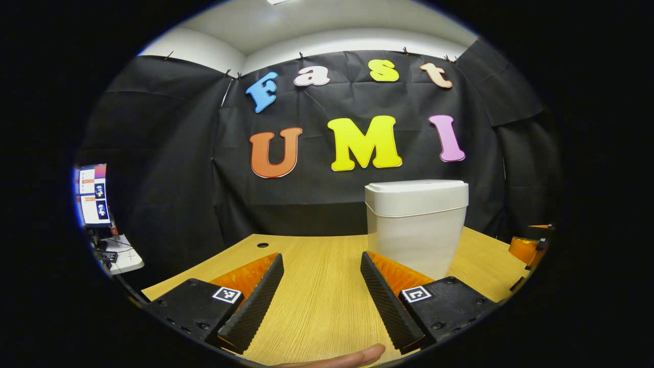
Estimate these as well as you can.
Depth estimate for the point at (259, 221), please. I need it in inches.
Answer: 30.3
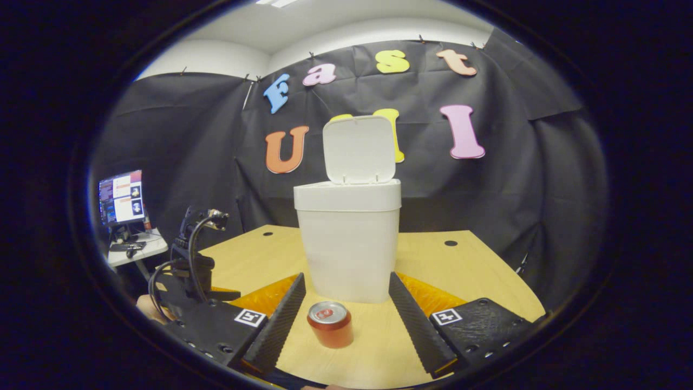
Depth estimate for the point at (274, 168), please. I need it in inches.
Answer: 37.5
